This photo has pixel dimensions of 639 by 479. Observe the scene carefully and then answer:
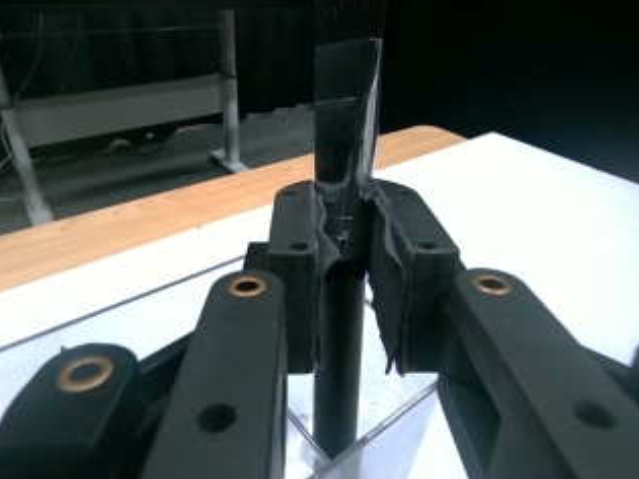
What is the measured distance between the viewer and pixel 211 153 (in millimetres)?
1923

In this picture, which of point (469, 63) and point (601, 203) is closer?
point (601, 203)

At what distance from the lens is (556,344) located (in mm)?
62

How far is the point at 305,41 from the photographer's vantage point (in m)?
2.376

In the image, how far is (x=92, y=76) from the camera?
160.4 cm

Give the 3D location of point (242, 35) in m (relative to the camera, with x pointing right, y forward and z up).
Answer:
(-0.378, 2.132, 1.001)

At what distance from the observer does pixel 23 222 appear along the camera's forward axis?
1457mm

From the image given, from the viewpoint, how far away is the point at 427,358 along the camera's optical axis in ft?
0.282

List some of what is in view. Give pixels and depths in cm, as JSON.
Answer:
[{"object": "stick", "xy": [343, 147], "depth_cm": 9.5}, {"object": "box", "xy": [380, 429], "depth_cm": 10.4}]

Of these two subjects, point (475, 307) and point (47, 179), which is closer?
point (475, 307)

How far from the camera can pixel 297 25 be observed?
2298mm

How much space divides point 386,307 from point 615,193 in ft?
1.435

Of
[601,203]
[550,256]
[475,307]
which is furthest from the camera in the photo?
[601,203]

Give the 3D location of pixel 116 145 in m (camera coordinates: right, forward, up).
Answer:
(-0.923, 1.968, 0.430)

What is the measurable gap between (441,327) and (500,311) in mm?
17

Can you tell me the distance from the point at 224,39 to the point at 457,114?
0.904m

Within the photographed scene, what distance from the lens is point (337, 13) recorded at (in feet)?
0.298

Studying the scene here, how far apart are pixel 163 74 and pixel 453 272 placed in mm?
1941
